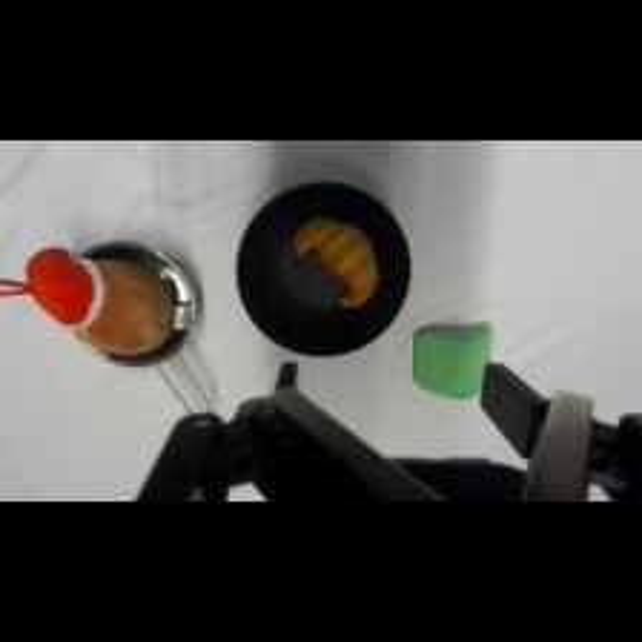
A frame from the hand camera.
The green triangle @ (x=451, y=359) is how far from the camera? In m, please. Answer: approximately 0.410 meters
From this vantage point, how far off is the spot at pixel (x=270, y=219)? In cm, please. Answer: approximately 35.9 centimeters
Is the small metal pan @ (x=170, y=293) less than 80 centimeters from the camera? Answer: yes
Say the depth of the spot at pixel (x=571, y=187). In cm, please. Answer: approximately 40.2 centimeters
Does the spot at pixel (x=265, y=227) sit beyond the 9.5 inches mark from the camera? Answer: yes
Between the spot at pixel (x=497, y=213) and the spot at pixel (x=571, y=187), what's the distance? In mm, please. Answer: approximately 90 millimeters
